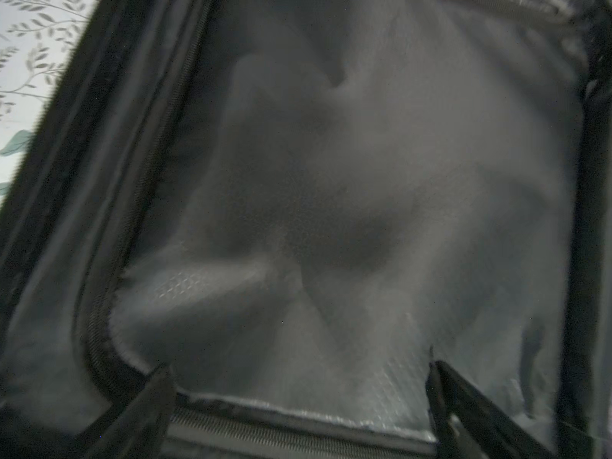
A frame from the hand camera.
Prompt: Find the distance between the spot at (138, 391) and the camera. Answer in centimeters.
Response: 7.6

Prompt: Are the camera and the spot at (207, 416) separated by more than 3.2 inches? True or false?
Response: true

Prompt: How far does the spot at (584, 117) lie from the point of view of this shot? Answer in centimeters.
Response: 15.7

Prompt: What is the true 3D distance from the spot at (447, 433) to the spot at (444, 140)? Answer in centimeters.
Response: 12.3

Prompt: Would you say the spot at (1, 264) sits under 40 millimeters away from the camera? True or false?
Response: false

